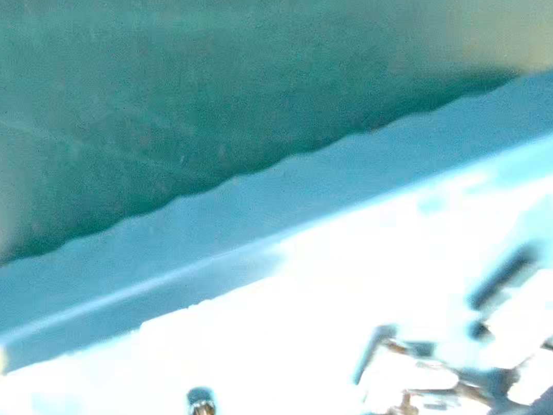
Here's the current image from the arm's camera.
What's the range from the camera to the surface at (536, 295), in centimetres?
The depth is 15.1 centimetres.

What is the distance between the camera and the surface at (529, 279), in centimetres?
I'd estimate 14.7 centimetres.

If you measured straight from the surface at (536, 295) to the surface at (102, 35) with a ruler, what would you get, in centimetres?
approx 17.1 centimetres

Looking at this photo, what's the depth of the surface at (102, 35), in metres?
It's about 0.082 metres away.

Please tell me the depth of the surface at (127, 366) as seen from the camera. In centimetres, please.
I'd say 11.8 centimetres.

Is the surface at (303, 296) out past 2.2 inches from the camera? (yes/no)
Yes

